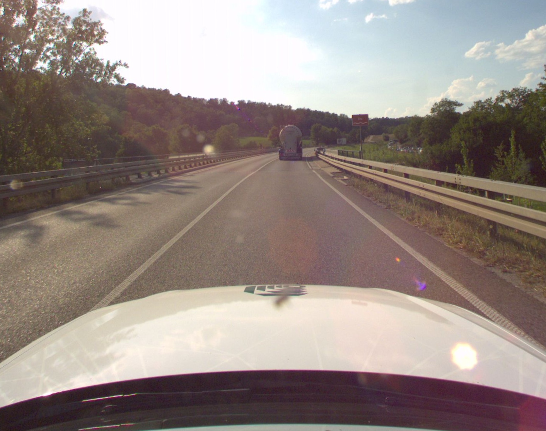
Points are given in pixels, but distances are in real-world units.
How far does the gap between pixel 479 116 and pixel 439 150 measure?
6.41m

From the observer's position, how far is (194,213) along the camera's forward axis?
8585mm

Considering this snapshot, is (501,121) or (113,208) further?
(501,121)

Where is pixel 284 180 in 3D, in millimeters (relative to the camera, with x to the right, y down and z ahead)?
(448, -1501, 16126)

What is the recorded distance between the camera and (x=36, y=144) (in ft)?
110

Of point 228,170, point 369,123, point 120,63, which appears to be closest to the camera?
point 369,123

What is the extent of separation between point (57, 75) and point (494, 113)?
162 feet

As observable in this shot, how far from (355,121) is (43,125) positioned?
24.7 meters

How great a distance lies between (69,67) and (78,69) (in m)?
0.85

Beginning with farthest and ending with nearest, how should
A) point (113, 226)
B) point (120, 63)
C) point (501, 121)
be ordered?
1. point (501, 121)
2. point (120, 63)
3. point (113, 226)

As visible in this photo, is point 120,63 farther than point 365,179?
Yes

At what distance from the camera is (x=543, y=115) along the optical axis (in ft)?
175

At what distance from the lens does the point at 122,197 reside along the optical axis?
11.4 metres

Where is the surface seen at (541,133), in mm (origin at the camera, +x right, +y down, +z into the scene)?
(34403, -10478, 47397)

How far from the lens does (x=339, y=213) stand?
845 cm

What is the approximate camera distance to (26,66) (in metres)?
26.3

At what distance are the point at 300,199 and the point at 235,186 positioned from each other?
14.3ft

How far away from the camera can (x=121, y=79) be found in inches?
1314

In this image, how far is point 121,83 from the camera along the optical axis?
34153 millimetres

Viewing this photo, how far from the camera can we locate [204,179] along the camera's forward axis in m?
17.4

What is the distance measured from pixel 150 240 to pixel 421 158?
4593 centimetres

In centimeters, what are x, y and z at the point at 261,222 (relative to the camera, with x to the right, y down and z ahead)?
(-25, 11, 758)

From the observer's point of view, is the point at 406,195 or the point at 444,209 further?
the point at 406,195
